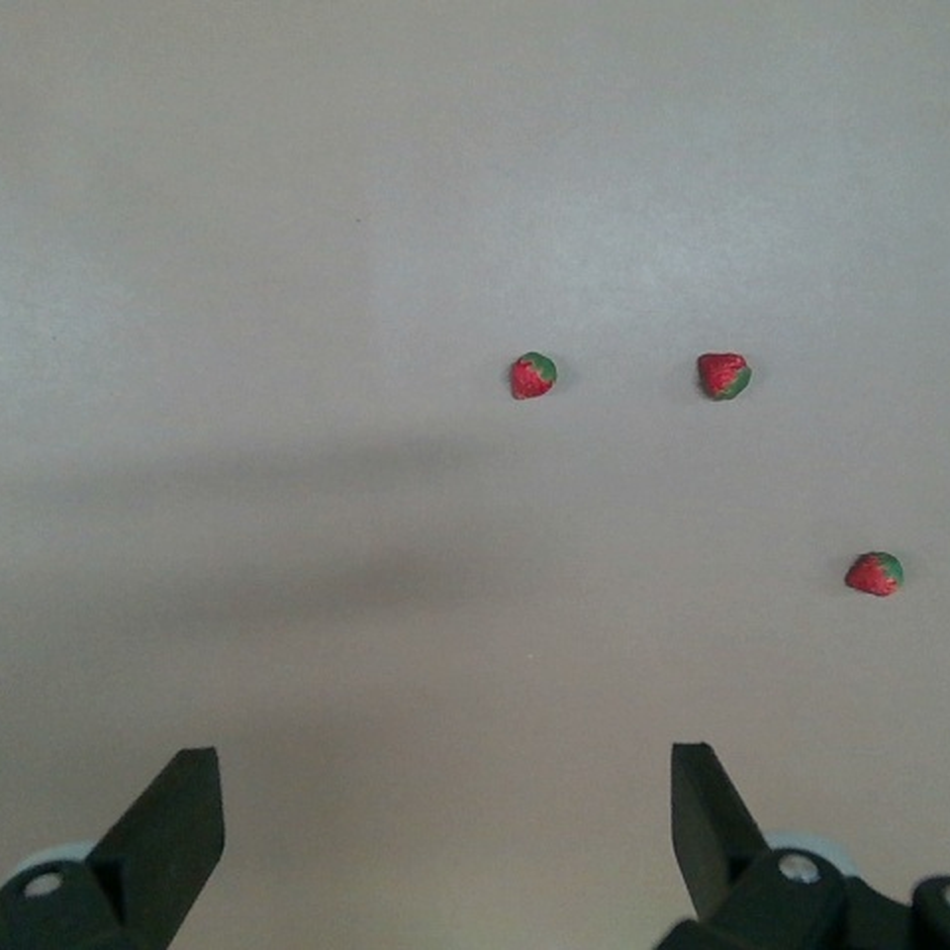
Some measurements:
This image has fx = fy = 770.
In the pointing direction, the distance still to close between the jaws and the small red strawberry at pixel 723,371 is 0.395 m.
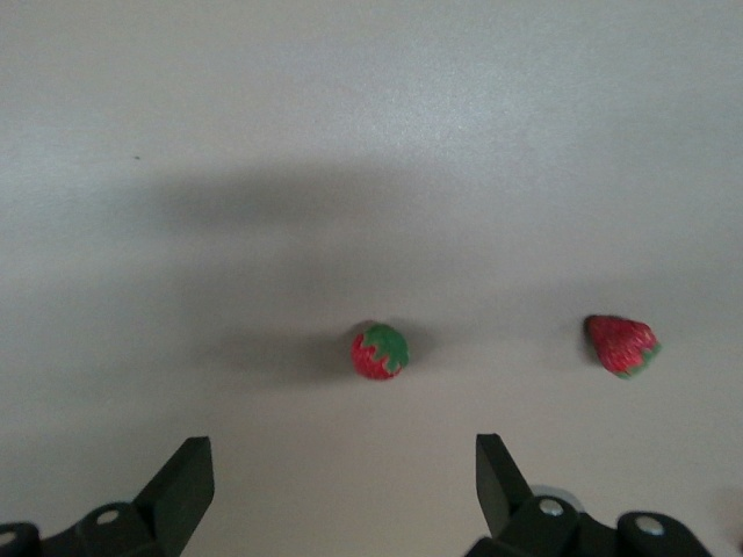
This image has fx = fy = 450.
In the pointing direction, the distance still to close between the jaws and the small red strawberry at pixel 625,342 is 0.081 m.
